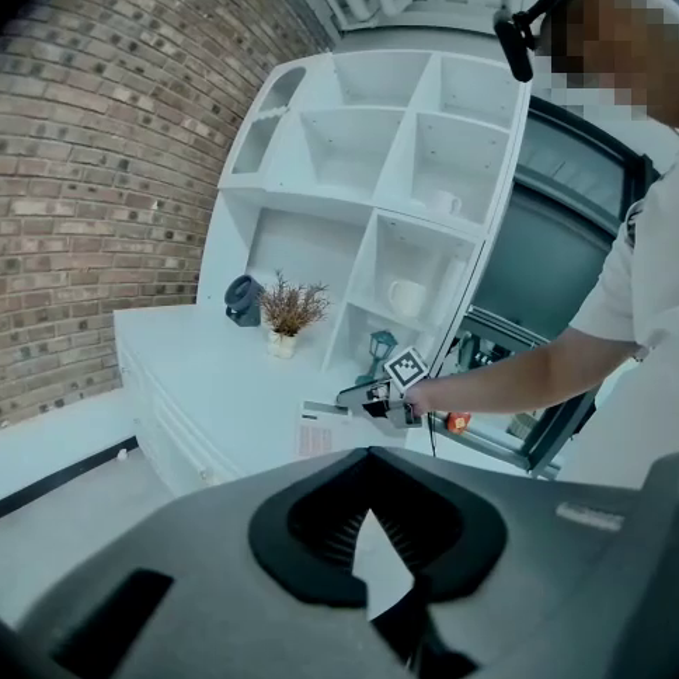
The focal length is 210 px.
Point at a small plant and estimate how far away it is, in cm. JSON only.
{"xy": [291, 306], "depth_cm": 60.2}
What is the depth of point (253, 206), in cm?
83.8
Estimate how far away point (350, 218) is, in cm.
68.9
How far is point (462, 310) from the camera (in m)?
0.478
